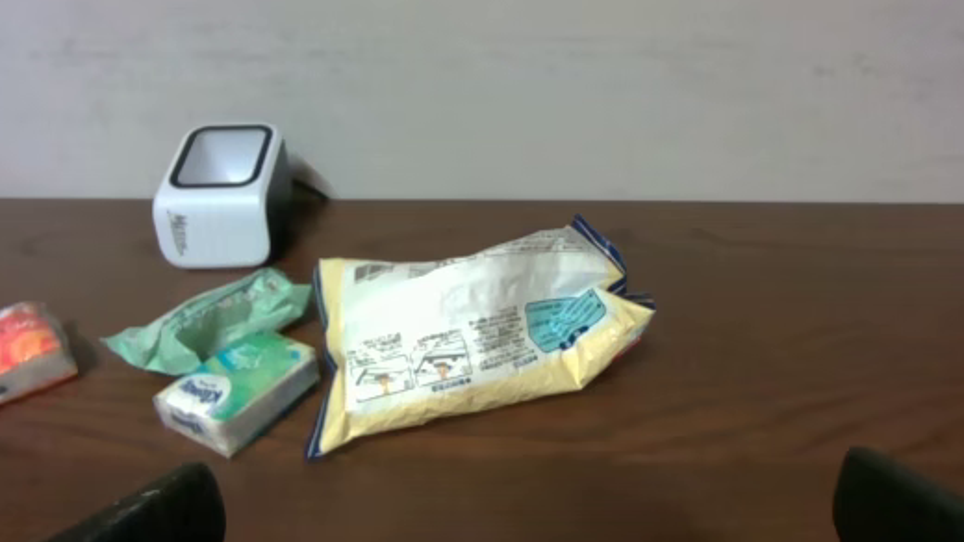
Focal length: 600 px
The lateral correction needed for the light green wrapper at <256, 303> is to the left.
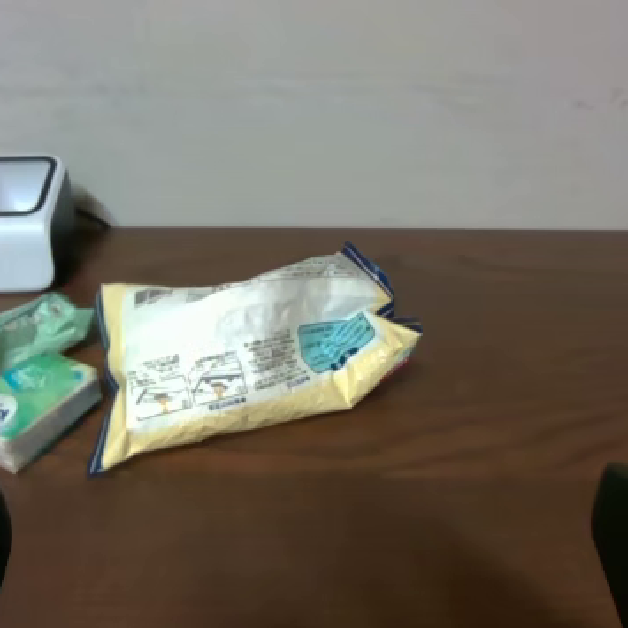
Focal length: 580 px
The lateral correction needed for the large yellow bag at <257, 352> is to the left.
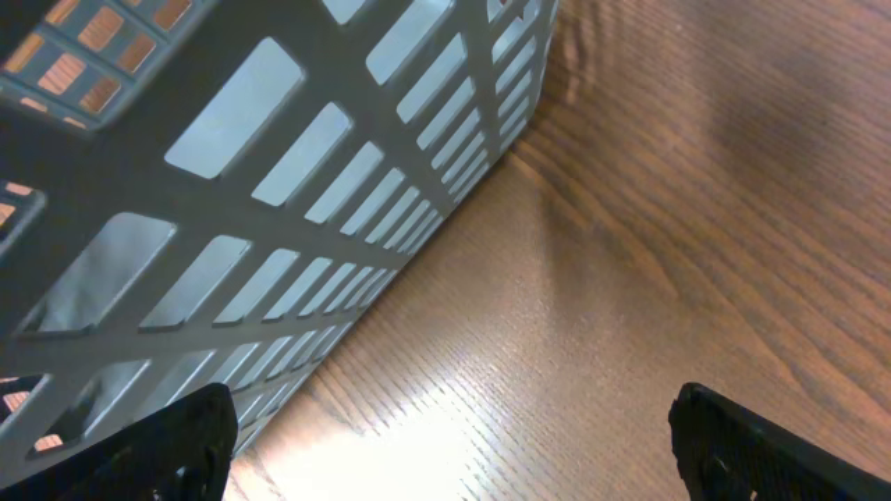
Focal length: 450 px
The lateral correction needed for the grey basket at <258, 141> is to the left.
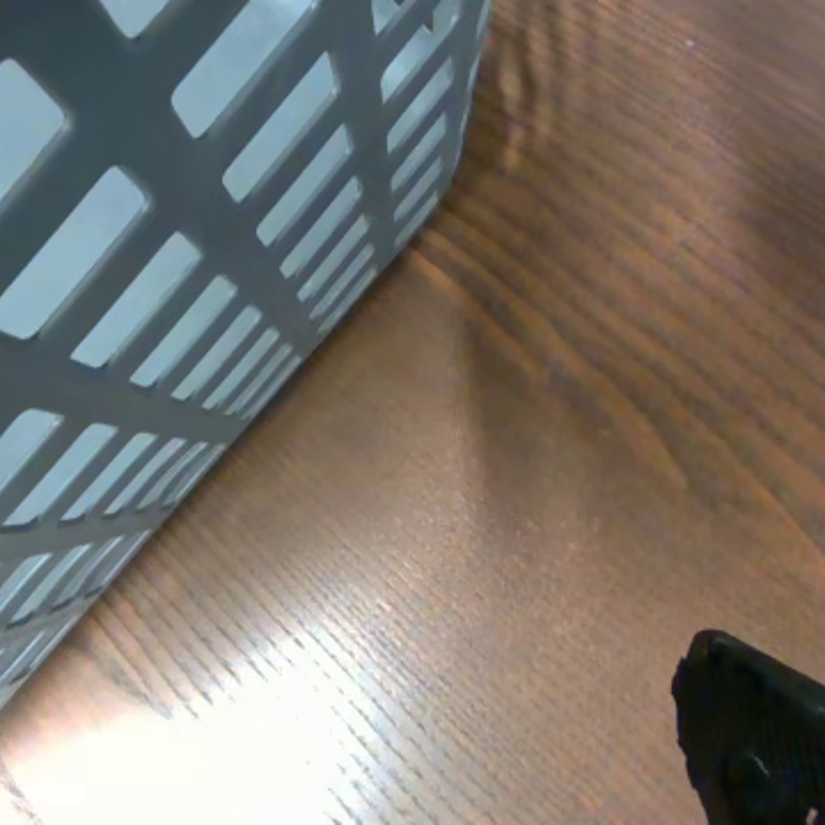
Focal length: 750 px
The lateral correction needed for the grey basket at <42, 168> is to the left.
